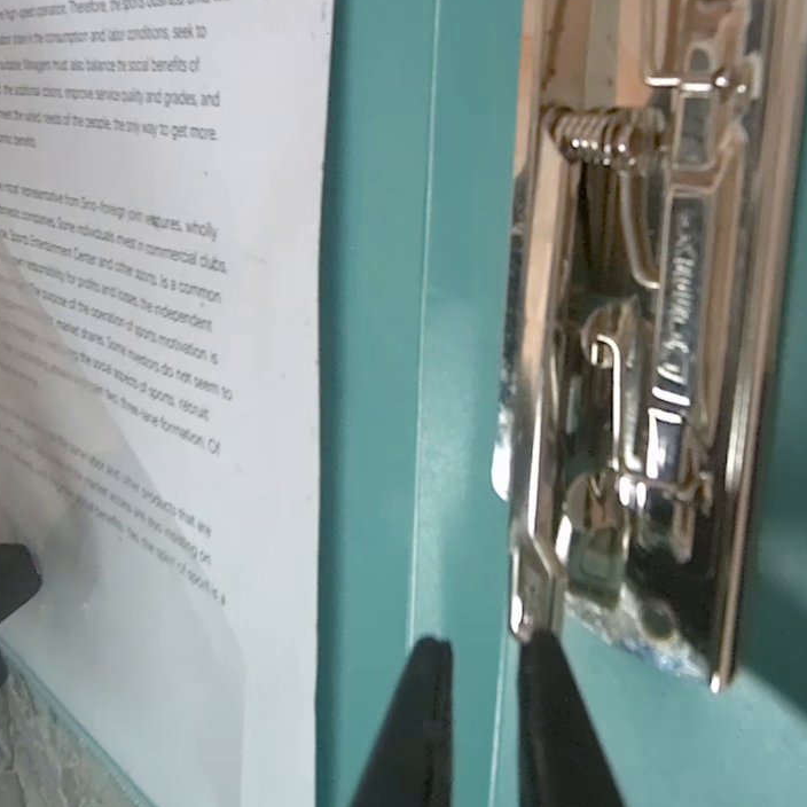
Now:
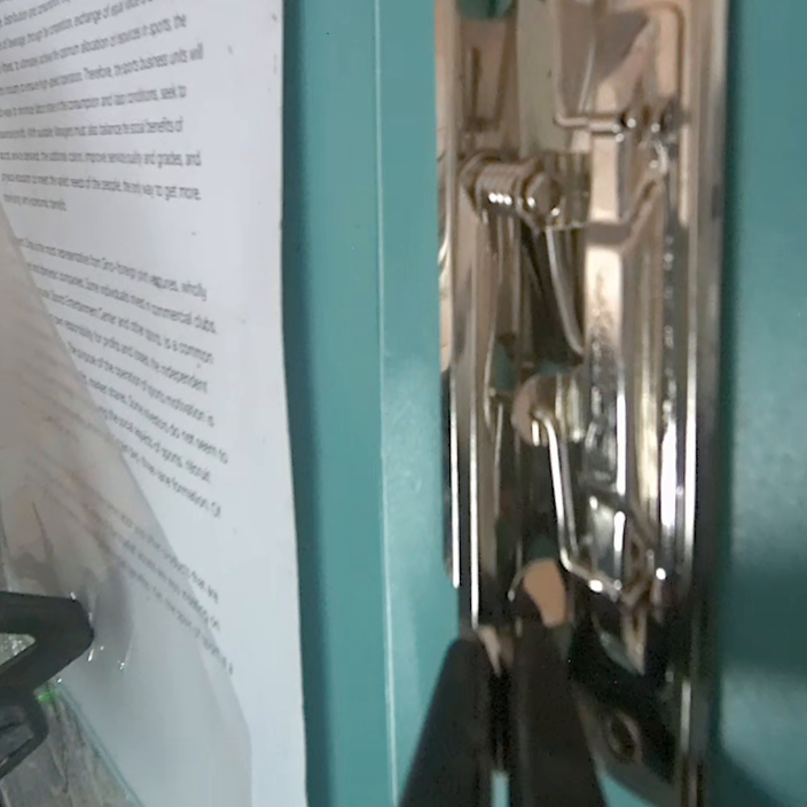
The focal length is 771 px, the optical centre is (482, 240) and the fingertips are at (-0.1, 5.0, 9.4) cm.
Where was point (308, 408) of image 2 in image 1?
[335, 344]
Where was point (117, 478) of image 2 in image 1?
[88, 421]
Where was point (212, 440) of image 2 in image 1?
[214, 378]
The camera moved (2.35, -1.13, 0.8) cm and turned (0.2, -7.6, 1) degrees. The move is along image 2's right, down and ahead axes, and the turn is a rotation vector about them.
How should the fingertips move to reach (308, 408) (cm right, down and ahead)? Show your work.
Match in image 1: (335, 344)
Lens distortion: small
Without the rotation = (335, 344) rotated by (-0.2, 7.6, -1) degrees = (441, 347)
Parallax in x = 441 − 308 = 133 px
Pixels from centre = 441 − 482 = -41 px
Depth = (focal length × move right − pixels from centre × move ahead) / parallax = (771 × 2.35 − (-41) × 0.8) / 133 = (1811.85 − (-32.8)) / 133 = 1844.65 / 133 = 13.9 cm
Right of the camera ≈ -3.1 cm
Down from the camera ≈ 2.8 cm
From the fingertips = (right, down, depth) − fingertips = (-3.1, 2.8, 13.9) − (-0.1, 5.0, 9.4) = (-3.0, -2.2, 4.5) cm
If I closed now, would that point be between the fingertips? no
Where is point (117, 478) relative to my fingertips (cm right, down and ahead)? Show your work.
Match in image 1: (88, 421)
Lens distortion: small
Without the rotation = (88, 421) rotated by (-0.2, 7.6, -1) degrees = (212, 419)
Parallax in x = 212 − 117 = 95 px
Pixels from centre = 212 − 482 = -270 px
Depth = (focal length × move right − pixels from centre × move ahead) / parallax = (771 × 2.35 − (-270) × 0.8) / 95 = (1811.85 − (-216)) / 95 = 2027.85 / 95 = 21.3 cm
Right of the camera ≈ -10.1 cm
Down from the camera ≈ 6.2 cm
From the fingertips = (right, down, depth) − fingertips = (-10.1, 6.2, 21.3) − (-0.1, 5.0, 9.4) = (-10.0, 1.2, 11.9) cm
If I closed now, would that point be between the fingertips? no
